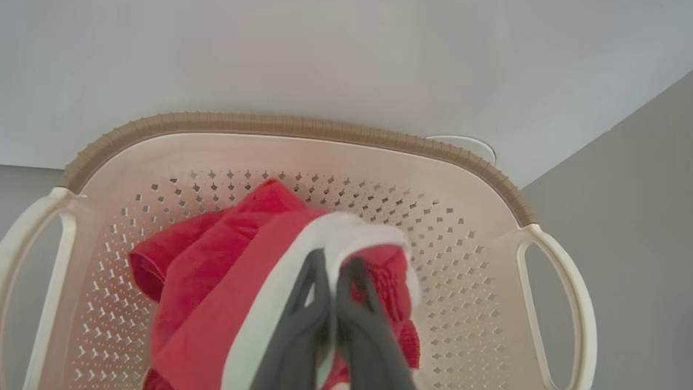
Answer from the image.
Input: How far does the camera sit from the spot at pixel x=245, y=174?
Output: 26.5 cm
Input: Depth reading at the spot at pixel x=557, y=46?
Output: 19.7 cm
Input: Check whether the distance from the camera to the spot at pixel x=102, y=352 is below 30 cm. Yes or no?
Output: yes
